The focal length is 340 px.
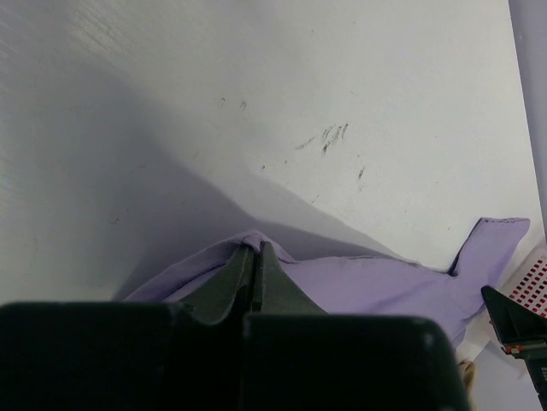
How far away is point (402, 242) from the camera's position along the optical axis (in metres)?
0.344

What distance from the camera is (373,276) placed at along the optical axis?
33.7 centimetres

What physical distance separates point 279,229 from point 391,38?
0.145 meters

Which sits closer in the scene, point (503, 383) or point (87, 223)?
point (87, 223)

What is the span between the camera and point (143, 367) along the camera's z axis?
0.031 meters

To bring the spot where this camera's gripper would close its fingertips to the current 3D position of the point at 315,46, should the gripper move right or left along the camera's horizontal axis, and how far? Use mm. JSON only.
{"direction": "right", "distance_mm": 30}

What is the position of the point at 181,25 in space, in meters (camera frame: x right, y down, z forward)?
(-0.040, -0.080, 0.147)

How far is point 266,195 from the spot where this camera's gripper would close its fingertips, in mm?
72

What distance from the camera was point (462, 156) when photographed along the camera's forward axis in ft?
1.086

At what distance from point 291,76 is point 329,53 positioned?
0.093 feet

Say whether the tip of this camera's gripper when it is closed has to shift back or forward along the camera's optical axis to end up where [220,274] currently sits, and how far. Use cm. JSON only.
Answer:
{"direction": "back", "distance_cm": 4.8}

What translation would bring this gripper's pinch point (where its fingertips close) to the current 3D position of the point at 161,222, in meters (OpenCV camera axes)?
(-0.055, -0.010, 0.036)

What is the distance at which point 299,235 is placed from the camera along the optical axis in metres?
0.252

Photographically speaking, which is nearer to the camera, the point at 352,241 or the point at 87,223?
the point at 87,223

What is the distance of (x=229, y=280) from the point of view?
0.096 metres

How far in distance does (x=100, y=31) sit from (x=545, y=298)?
2.594 feet

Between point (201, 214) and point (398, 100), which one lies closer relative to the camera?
point (201, 214)

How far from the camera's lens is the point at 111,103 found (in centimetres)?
14.6

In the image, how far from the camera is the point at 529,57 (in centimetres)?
30.3

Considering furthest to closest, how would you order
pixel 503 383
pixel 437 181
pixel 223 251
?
pixel 503 383, pixel 437 181, pixel 223 251

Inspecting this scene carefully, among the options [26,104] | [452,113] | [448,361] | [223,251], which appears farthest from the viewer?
[452,113]

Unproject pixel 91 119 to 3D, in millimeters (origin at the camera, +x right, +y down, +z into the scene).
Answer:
(-79, -38, 144)

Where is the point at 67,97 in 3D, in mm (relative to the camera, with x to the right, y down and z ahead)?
(-84, -45, 136)

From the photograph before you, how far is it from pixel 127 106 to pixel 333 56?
0.394 feet

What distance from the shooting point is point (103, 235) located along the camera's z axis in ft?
0.561

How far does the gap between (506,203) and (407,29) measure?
13.69 inches

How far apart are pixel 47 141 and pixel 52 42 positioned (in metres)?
0.039
